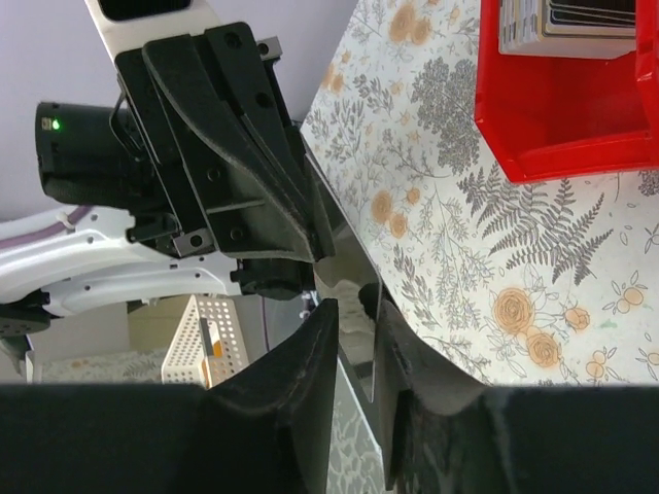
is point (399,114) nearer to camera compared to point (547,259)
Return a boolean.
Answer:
False
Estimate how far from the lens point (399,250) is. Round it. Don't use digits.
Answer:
Fifty centimetres.
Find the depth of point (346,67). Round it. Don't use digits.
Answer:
Sixty-two centimetres.
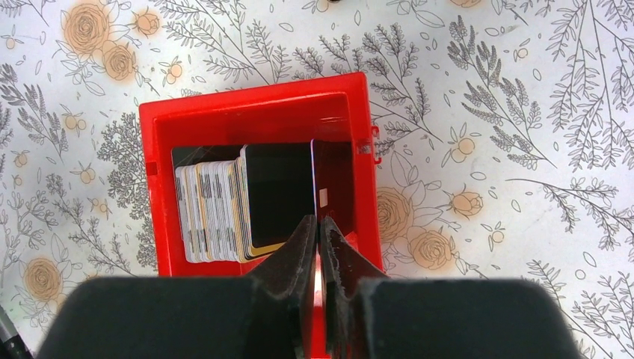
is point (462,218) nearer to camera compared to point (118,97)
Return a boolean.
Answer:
True
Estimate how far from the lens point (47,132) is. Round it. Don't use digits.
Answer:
Twenty-seven centimetres.
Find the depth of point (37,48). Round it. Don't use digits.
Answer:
Twenty-seven centimetres.
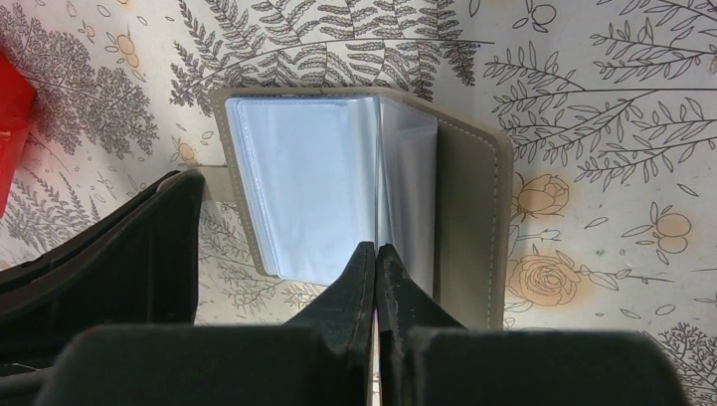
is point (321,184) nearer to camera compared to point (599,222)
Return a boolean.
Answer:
False
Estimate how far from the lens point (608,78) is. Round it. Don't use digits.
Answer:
Thirteen centimetres.
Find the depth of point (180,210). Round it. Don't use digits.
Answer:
Twenty-three centimetres.
